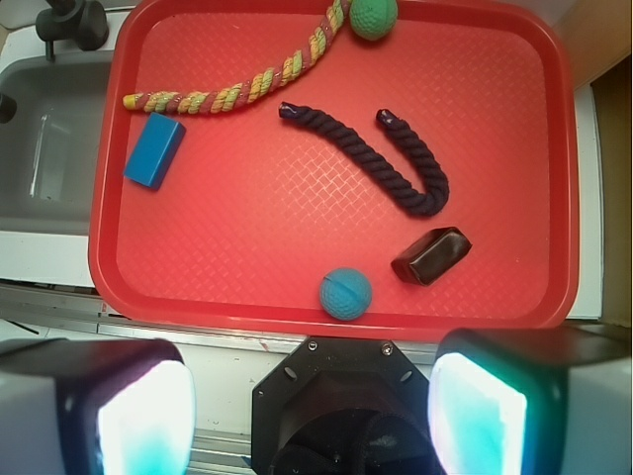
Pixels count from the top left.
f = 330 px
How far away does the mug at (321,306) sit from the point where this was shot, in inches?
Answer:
Not in view.
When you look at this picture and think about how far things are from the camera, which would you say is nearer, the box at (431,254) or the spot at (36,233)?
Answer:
box at (431,254)
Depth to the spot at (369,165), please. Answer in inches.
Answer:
10.9
